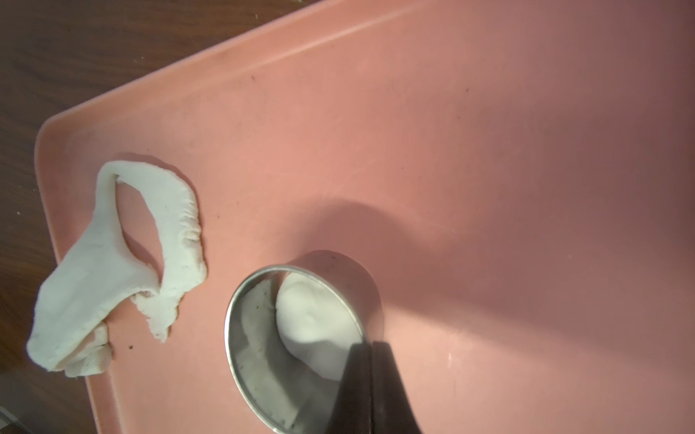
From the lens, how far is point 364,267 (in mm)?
131

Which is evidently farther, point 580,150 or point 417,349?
point 417,349

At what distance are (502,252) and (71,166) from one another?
0.298 m

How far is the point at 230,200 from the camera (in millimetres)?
150

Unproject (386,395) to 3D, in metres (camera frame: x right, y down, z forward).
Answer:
(0.009, 0.046, 0.068)

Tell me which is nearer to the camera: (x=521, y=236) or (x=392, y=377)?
(x=392, y=377)

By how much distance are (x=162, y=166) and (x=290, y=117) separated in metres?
0.098

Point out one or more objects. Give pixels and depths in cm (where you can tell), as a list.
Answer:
- ring cutter (293, 349)
- dumpling wrapper (312, 319): 13.1 cm

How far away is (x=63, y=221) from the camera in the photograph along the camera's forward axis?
0.622ft

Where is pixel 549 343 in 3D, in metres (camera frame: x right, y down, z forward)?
(0.092, 0.054, 0.113)

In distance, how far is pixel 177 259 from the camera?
0.160m

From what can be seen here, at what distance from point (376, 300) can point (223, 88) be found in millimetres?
145

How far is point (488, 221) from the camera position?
11.4cm

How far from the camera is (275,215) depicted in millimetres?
142

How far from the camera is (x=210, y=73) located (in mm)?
144

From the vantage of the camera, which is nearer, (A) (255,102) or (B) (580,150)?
(B) (580,150)

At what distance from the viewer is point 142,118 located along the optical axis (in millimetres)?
163

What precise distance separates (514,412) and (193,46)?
255mm
